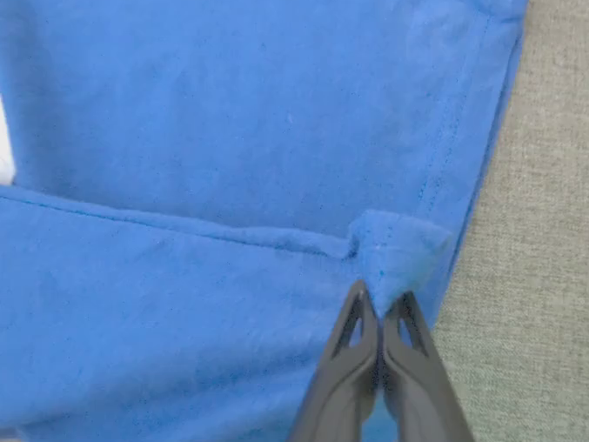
<question>What's farther from the viewpoint: the garment near column 175, row 80 or point column 238, row 285? Format: JSON</question>
<answer>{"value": "garment near column 175, row 80"}</answer>
<question>Please identify which of point column 485, row 356 and point column 63, row 2 is nearest the camera. Format: JSON</question>
<answer>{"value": "point column 485, row 356"}</answer>
<question>Estimate the camera's range to point column 36, row 62. Measure in cm. Roughly is fine. Format: JSON</question>
<answer>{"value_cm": 20}</answer>
<question>what is distance of point column 441, row 217 to the camera
Measure in cm. Roughly is fine. Format: JSON</question>
<answer>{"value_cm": 15}</answer>
<question>What's the depth to point column 462, row 358? Measure in cm. Roughly is fine. Format: JSON</question>
<answer>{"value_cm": 14}</answer>
<question>Depth of point column 226, row 90 from the viewer? Measure in cm. Roughly is fine. Format: JSON</question>
<answer>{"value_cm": 18}</answer>
